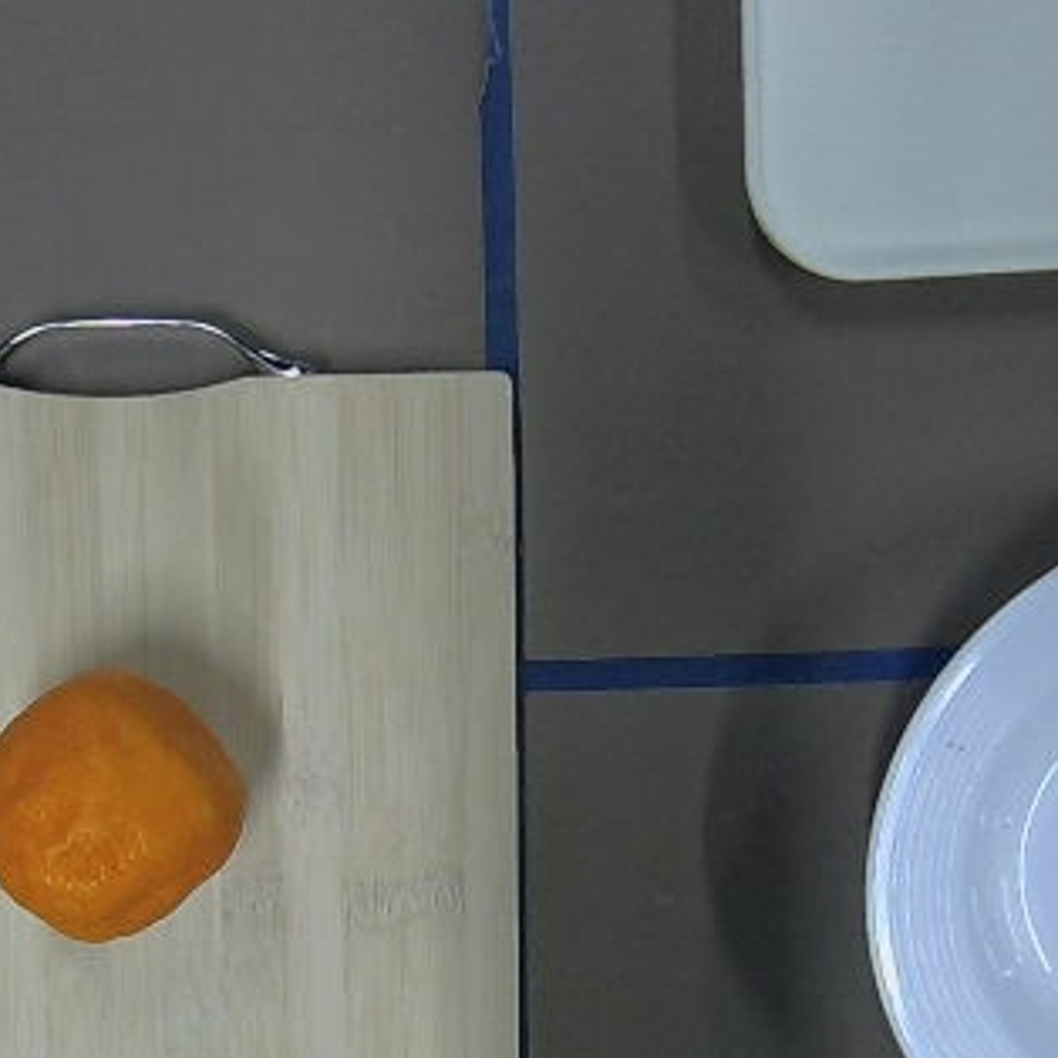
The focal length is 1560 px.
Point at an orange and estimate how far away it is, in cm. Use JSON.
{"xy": [109, 800], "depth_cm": 42.5}
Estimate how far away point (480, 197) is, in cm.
47.9
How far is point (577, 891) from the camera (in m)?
0.504
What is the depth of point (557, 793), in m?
0.501
